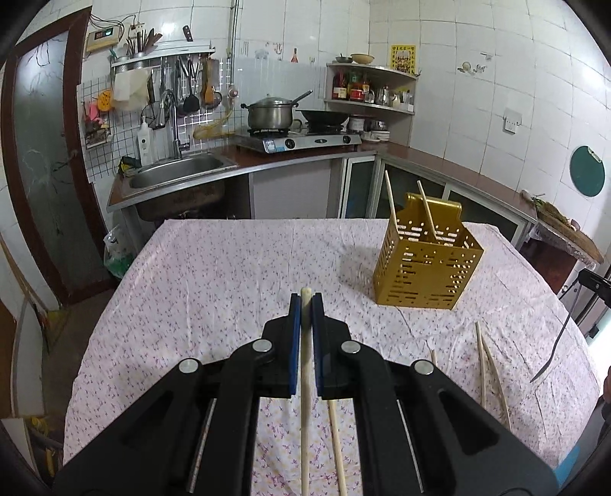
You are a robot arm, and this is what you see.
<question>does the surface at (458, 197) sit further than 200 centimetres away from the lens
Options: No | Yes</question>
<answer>No</answer>
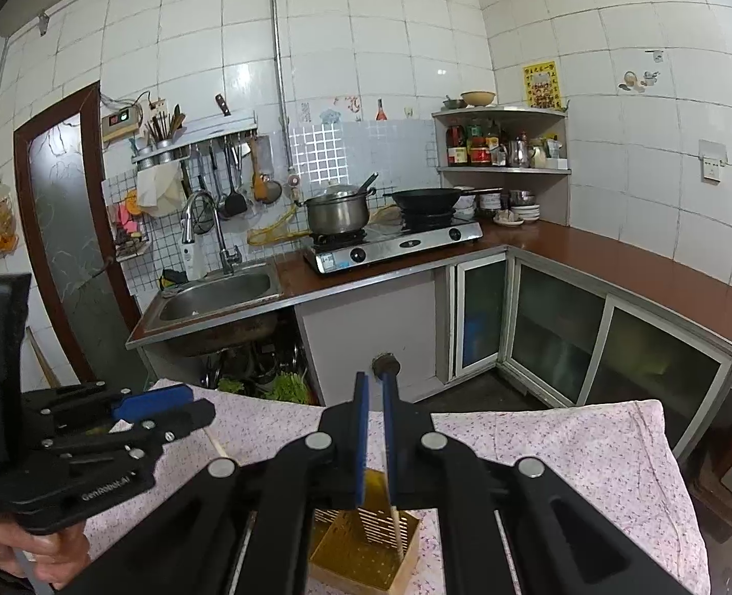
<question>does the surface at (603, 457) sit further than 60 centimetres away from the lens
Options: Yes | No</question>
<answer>No</answer>
